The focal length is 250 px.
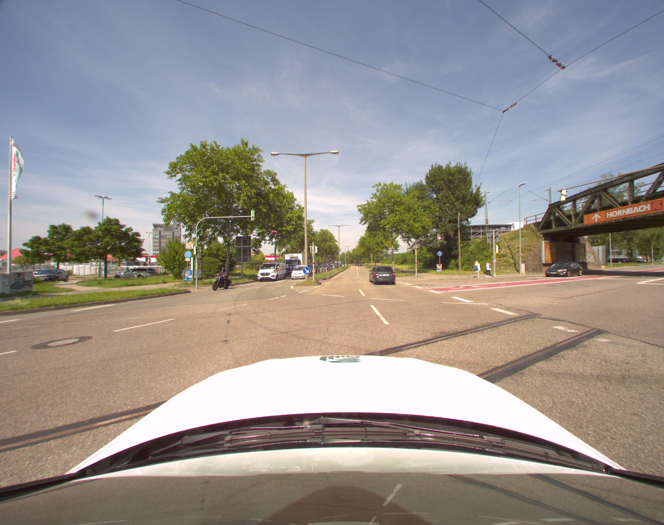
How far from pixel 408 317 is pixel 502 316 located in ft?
8.43

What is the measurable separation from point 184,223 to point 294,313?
2105 centimetres

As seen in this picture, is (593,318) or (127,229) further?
(127,229)

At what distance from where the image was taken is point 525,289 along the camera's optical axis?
1347 cm

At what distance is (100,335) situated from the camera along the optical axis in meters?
5.86

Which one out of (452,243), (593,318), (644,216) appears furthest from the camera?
(452,243)

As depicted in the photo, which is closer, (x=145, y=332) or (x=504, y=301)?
(x=145, y=332)

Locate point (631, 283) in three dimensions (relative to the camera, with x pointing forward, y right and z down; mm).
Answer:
(15551, 18481, 1360)

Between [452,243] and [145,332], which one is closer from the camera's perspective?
[145,332]

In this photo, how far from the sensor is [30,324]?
23.7 feet

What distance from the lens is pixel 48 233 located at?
35.3 m

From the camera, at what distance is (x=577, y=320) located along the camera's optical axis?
6.23 meters

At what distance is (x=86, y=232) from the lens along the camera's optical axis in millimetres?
26768

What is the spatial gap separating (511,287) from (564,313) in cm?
865

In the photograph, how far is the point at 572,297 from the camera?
10.2m

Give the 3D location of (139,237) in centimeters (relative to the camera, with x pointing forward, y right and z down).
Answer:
(3069, -2431, -289)

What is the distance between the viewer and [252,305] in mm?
9912

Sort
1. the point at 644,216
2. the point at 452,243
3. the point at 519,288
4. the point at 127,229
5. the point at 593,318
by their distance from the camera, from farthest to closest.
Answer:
the point at 452,243, the point at 127,229, the point at 644,216, the point at 519,288, the point at 593,318

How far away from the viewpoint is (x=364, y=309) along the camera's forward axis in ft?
27.6

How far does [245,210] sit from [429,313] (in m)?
22.0

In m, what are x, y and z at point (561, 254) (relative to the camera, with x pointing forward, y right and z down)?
(33.89, 30.63, -0.85)

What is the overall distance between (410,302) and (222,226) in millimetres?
23469

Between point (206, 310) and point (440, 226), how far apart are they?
3654 centimetres
